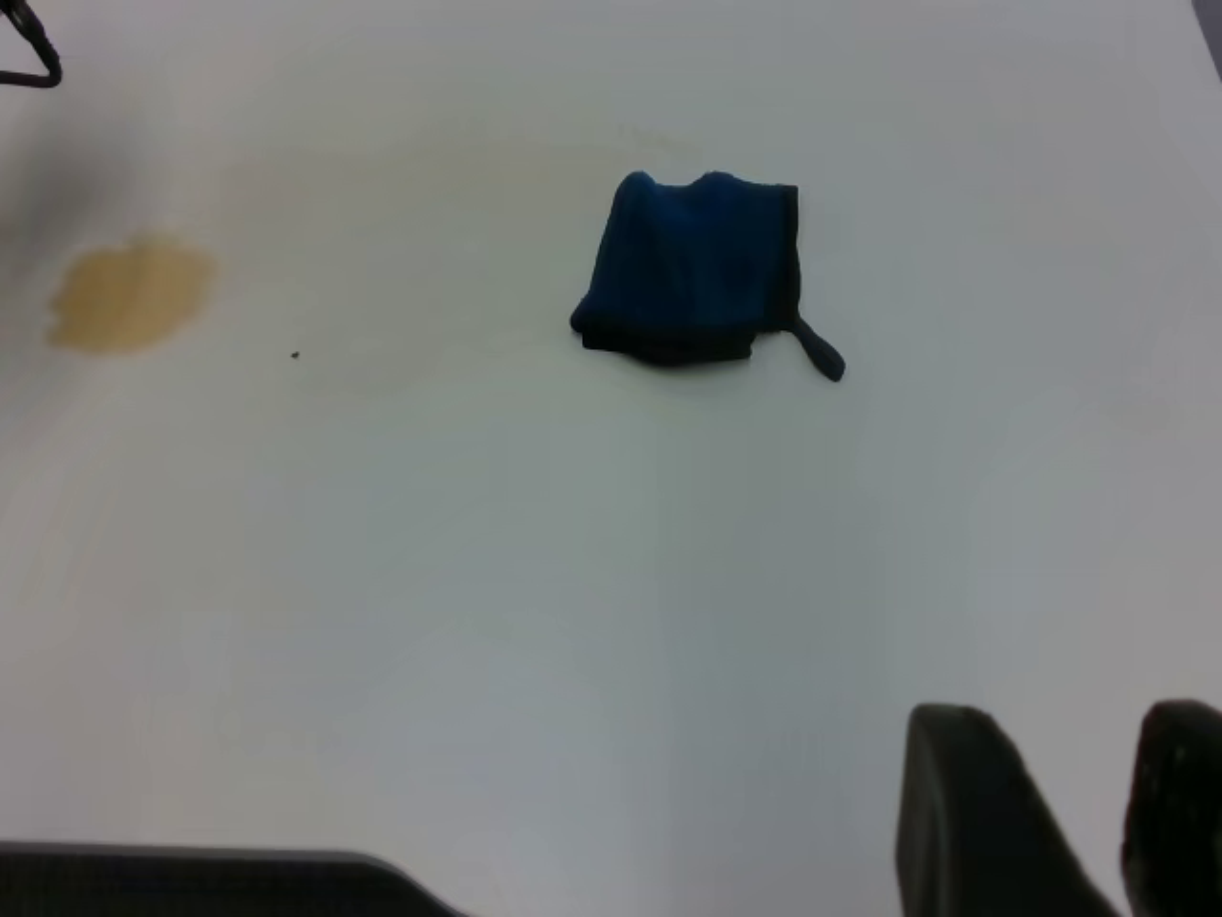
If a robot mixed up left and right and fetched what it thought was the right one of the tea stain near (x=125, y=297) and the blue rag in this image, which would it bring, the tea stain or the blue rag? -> The tea stain.
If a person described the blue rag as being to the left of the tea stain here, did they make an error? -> Yes.
